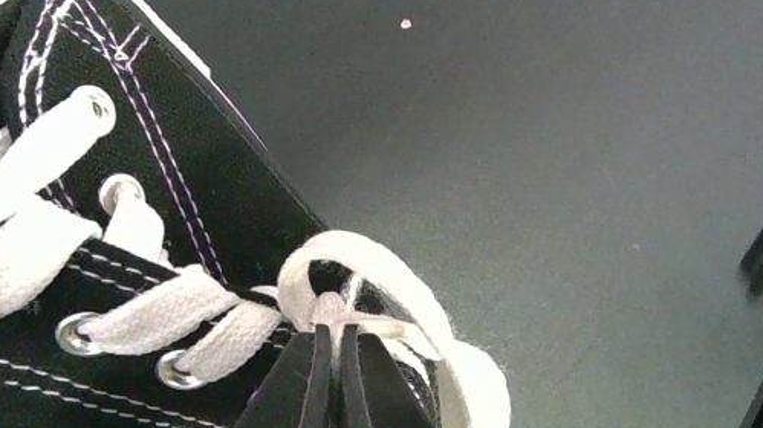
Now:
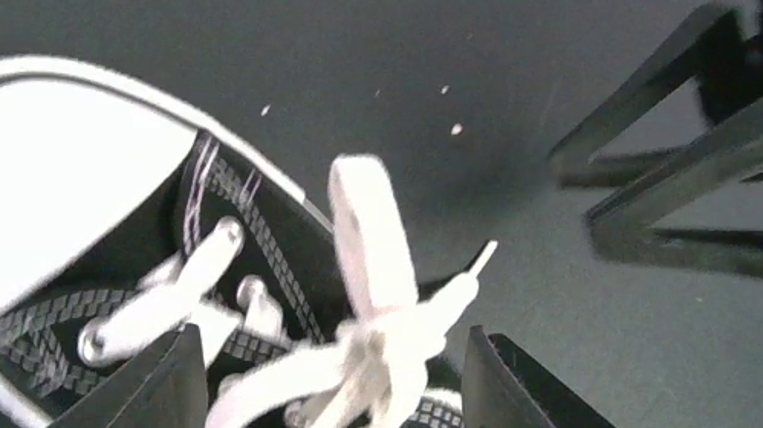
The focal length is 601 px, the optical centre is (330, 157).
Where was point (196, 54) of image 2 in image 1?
out of view
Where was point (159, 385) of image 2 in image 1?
on the gripper
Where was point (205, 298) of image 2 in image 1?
[47, 193]
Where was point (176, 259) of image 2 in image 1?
[4, 130]
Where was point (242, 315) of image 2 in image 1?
[104, 222]
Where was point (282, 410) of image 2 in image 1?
[154, 358]
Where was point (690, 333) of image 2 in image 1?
[625, 280]
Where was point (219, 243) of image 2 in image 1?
[76, 117]
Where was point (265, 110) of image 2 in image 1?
out of view
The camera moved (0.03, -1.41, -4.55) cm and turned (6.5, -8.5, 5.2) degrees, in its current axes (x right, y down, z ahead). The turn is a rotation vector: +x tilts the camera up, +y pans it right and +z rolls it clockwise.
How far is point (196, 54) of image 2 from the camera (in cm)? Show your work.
Same point in image 1: out of view, so can't triangulate
Depth ≈ 20.8 cm
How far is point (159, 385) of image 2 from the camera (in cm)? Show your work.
Same point in image 1: it moves with the camera, so can't triangulate
Depth ≈ 7.3 cm
